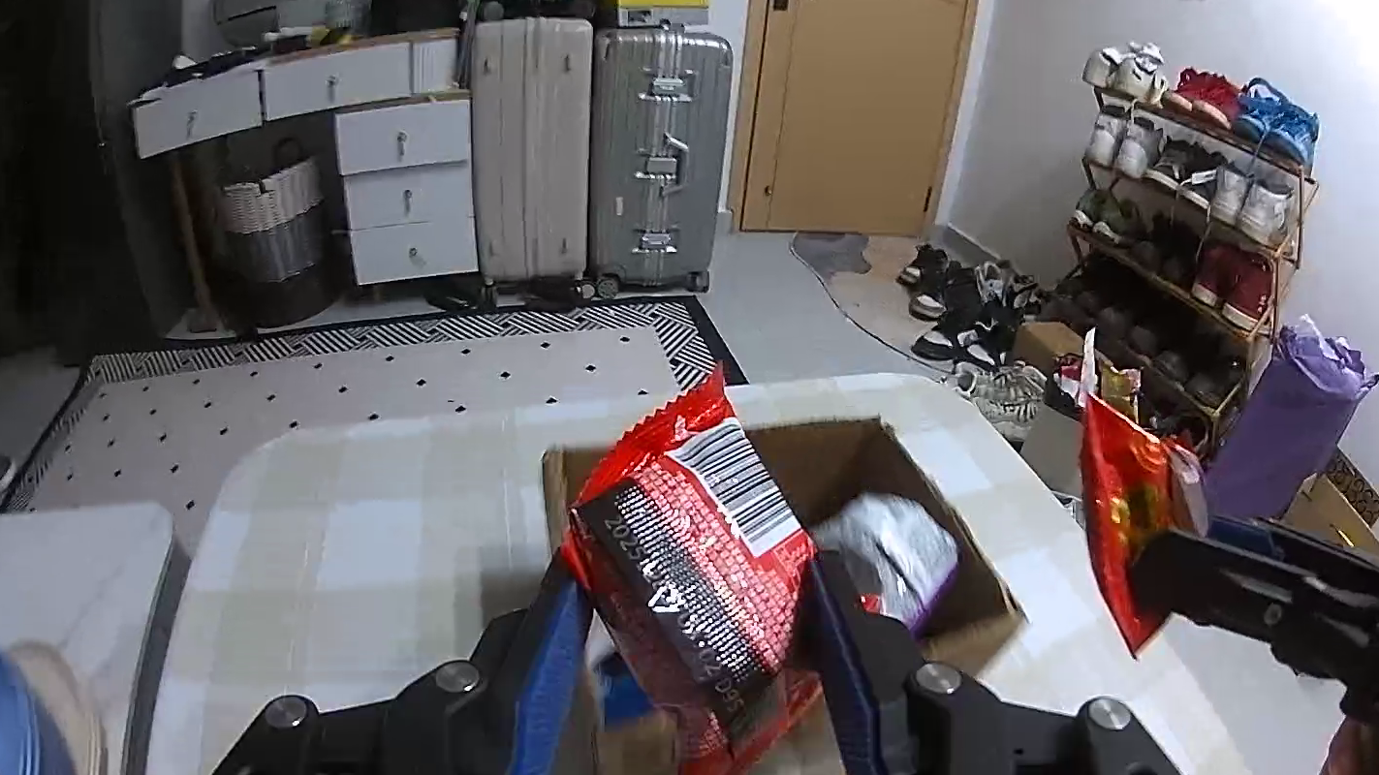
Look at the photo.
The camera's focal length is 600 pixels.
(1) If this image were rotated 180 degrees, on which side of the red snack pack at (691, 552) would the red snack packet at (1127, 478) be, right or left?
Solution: left
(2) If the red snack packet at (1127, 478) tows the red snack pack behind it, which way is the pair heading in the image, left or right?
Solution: right
